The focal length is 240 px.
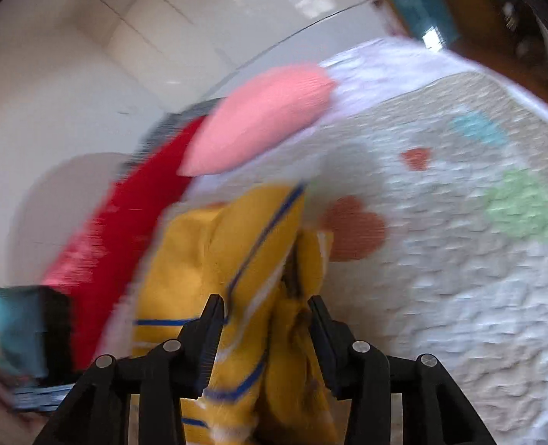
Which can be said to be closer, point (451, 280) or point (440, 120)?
point (451, 280)

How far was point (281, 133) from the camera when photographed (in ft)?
1.55

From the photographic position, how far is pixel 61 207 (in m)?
1.01

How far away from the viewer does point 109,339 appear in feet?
1.43

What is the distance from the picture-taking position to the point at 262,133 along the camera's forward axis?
47.0cm

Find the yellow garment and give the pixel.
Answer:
(252, 251)

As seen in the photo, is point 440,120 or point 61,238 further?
point 61,238

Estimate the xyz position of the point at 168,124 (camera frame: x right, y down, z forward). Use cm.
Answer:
(-53.5, -51.8, 106.3)

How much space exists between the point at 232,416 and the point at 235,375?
0.03m

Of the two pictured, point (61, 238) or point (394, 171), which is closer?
point (394, 171)

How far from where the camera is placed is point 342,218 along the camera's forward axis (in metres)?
0.25

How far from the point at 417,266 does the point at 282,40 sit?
1.99 metres

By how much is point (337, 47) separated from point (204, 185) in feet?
5.49

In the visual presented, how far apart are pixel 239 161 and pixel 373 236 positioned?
16.09 inches

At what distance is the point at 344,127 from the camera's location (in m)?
0.38

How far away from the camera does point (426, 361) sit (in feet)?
0.21

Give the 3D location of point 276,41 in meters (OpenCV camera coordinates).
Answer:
(0.039, -1.457, 1.482)

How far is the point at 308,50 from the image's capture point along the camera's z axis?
1.51 meters

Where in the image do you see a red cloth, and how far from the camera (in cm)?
(122, 236), 52.8 cm
